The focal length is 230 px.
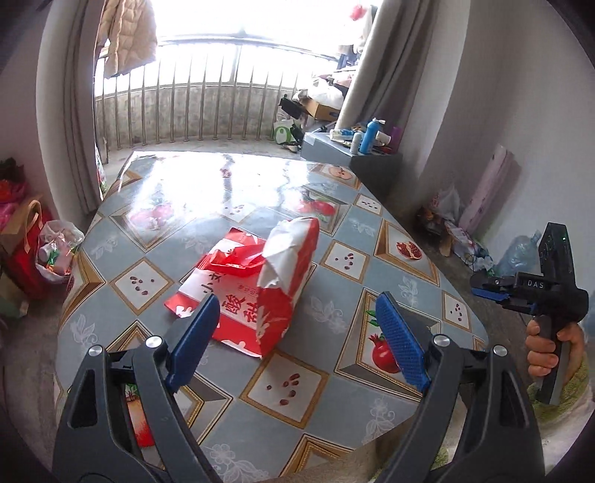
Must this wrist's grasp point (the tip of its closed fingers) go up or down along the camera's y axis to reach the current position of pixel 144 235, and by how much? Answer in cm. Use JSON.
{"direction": "up", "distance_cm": 3.6}

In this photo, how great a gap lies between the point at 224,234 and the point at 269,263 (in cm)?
19.5

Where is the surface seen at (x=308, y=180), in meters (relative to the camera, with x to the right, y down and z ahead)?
(0.020, -0.135, 0.541)

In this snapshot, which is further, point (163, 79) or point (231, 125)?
point (231, 125)

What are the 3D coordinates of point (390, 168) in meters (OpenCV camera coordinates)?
(0.567, -0.431, 1.316)

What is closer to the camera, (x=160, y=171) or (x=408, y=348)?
(x=408, y=348)

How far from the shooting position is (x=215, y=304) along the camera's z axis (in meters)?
0.11

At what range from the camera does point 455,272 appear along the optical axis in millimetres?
1151

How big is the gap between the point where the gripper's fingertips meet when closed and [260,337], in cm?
8.9

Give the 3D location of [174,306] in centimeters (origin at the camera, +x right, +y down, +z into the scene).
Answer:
(-14.6, 8.2, 23.0)

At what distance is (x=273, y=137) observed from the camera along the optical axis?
7.439 ft

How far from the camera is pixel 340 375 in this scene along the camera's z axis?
0.692 ft

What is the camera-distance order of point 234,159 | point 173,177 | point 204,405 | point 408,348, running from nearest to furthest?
point 408,348 → point 204,405 → point 173,177 → point 234,159

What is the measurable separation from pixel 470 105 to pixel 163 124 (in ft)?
8.60

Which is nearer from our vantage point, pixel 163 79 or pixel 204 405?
pixel 204 405

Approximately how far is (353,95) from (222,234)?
1335 millimetres

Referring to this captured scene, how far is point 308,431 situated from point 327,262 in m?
0.24

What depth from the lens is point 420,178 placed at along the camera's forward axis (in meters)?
1.34

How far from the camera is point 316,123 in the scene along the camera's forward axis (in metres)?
1.60

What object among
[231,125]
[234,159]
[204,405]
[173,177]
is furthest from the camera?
[231,125]

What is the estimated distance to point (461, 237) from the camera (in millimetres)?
1269

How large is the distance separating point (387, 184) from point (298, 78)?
149.2 cm

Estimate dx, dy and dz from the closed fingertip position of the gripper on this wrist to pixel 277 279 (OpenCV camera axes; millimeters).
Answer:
(-17, -3, 37)

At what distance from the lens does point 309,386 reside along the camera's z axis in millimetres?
196

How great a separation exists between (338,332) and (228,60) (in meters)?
2.32

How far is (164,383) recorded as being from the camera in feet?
0.17

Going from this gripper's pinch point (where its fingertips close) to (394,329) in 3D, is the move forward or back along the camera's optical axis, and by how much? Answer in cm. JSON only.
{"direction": "back", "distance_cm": 3.7}
